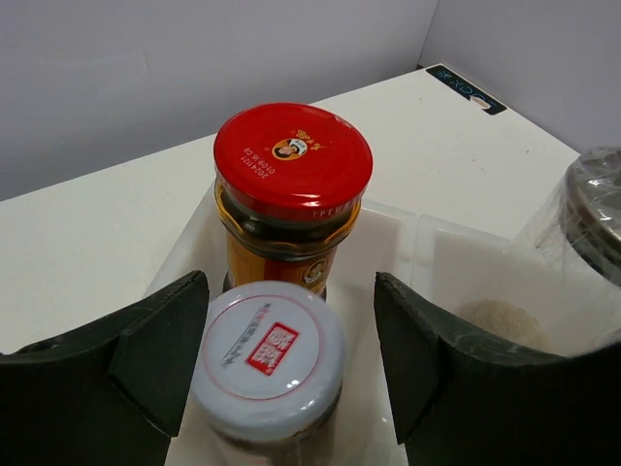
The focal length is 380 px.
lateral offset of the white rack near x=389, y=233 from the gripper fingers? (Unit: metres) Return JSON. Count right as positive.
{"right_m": 0.05}
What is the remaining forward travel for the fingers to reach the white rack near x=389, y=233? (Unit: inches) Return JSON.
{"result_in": 2}
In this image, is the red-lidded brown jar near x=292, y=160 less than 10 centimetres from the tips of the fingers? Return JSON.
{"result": true}
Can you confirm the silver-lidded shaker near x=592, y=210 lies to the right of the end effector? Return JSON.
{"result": true}
